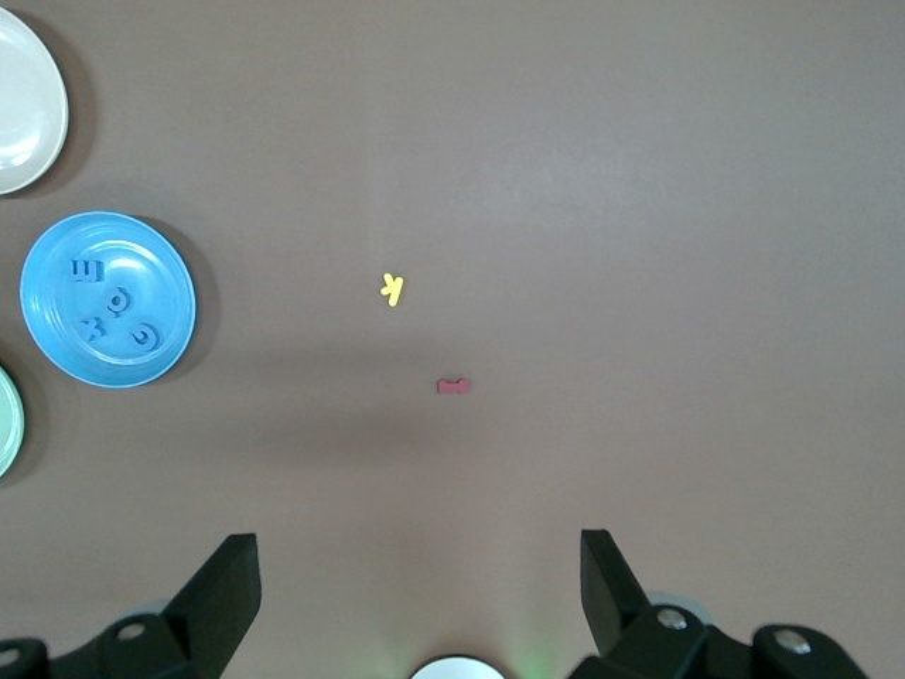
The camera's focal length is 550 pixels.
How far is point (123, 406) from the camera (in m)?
0.655
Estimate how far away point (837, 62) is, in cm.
57.4
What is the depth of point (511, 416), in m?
0.646
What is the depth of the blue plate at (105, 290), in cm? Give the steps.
Actual size ≈ 19.9 cm
Opposite edges: (44, 235), (173, 364)
Apparent size = sqrt((173 - 44)^2 + (364 - 235)^2) = 182 px
Depth = focal length * actual size / apparent size = 550 * 19.9 / 182 = 60.1 cm
